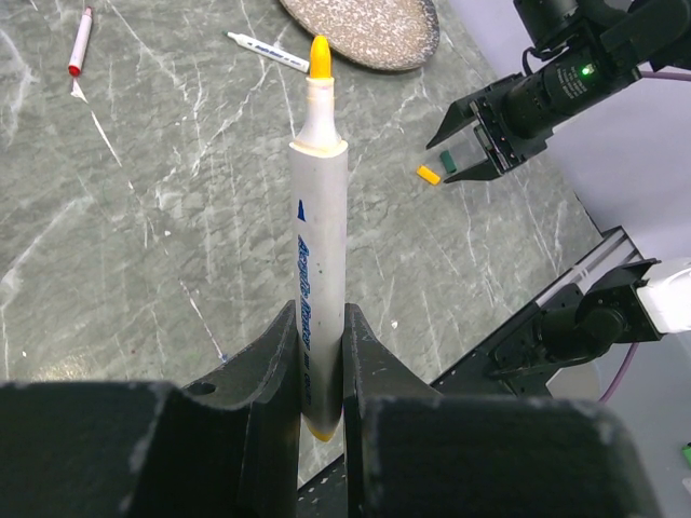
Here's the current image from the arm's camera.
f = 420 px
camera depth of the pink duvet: no pink duvet in this image
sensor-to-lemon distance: not found
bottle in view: nope
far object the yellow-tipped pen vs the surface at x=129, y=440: the yellow-tipped pen
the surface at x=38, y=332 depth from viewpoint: 0.32 m
